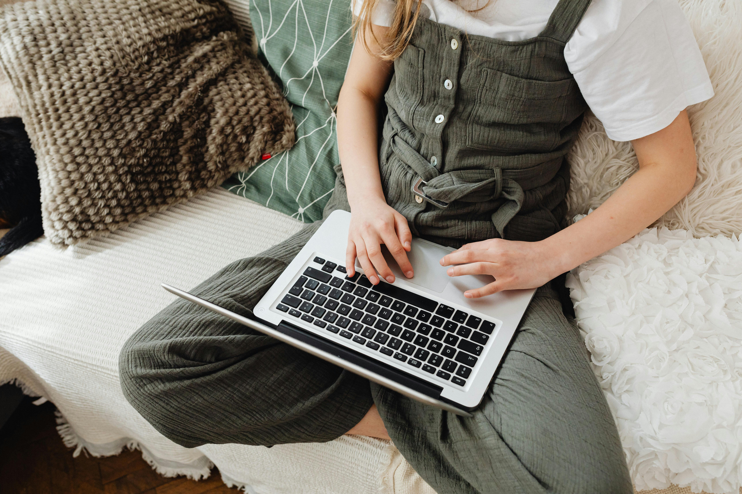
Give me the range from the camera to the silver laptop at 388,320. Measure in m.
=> Approximately 0.726 metres.
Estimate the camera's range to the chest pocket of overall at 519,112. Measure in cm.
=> I'd estimate 74.2 centimetres.
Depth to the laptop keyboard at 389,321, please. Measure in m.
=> I'd say 0.725 metres.
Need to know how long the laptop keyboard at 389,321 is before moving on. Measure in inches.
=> Maybe 9.3 inches.
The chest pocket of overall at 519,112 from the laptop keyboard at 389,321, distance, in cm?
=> Around 29.5 centimetres, point to point.
